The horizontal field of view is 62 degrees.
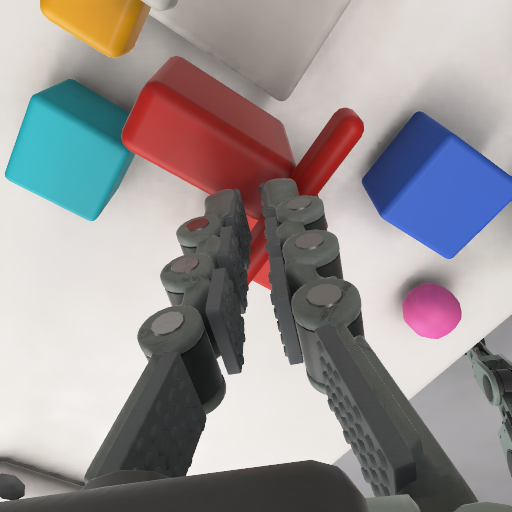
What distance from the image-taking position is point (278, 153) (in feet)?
0.573

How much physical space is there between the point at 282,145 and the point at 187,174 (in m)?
0.046

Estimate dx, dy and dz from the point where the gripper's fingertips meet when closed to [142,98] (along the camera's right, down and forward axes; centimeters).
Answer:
(-4.2, -5.0, 0.8)

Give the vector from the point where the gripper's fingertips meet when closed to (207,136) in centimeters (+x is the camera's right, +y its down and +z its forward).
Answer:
(-1.9, -3.8, 1.5)

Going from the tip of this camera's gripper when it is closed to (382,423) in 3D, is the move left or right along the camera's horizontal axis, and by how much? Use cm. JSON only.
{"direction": "right", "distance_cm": 1.9}

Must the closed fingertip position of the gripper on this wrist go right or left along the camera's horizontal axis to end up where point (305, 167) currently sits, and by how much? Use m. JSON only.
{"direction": "right", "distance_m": 0.019}

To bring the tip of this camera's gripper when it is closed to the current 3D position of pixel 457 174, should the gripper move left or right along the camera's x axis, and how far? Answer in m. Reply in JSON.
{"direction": "right", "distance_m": 0.113}

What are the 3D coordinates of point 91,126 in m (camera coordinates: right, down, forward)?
(-0.089, -0.070, 0.233)

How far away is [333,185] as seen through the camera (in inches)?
12.15

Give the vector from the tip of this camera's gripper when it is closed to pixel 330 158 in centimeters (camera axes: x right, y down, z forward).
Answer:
(2.7, -2.7, 0.5)

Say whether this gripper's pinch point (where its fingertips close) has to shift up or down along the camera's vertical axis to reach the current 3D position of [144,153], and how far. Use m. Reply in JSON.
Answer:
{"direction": "up", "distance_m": 0.032}

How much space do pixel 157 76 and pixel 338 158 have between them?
0.249 ft

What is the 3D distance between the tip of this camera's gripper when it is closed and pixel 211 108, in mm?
57

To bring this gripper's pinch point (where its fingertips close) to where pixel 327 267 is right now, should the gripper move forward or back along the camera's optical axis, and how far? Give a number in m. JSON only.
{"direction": "back", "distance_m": 0.040}

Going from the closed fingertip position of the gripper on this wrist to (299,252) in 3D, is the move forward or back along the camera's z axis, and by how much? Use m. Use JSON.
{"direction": "back", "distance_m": 0.040}

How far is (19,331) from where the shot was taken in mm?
379

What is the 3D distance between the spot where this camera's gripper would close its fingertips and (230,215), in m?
0.013

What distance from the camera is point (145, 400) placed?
0.261 ft

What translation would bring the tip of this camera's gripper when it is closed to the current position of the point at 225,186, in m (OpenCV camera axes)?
(-0.012, -0.021, 0.026)

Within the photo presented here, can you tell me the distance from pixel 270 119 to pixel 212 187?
0.212 feet
